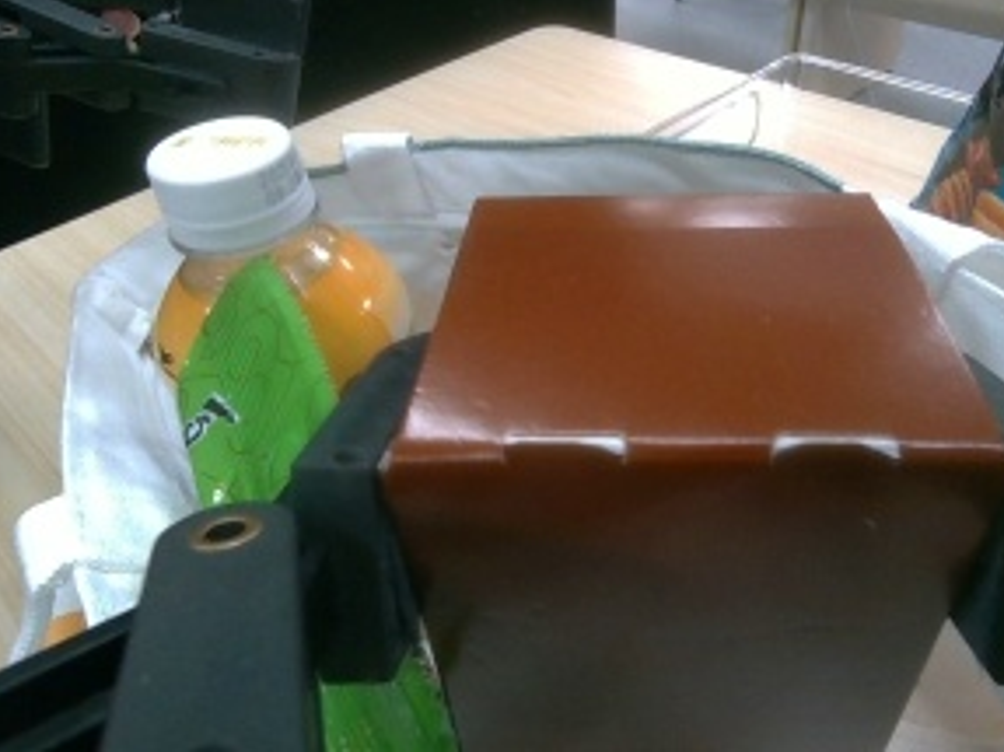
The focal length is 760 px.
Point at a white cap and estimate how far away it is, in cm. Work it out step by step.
Position in the image: (246, 243)
Endpoints: (163, 210), (301, 161)
Apparent size = √((301 − 163)² + (210 − 161)²) = 146 px
Physical size ≈ 2.9 cm
Distance = focal length × physical size ÷ apparent size = 760 × 2.9 ÷ 146 = 15.1 cm
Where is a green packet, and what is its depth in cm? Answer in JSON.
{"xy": [257, 386], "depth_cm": 14.2}
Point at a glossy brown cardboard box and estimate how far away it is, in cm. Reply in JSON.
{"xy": [694, 421], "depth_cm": 7.1}
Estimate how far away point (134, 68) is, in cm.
20.0
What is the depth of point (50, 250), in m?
0.428
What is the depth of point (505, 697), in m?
0.090
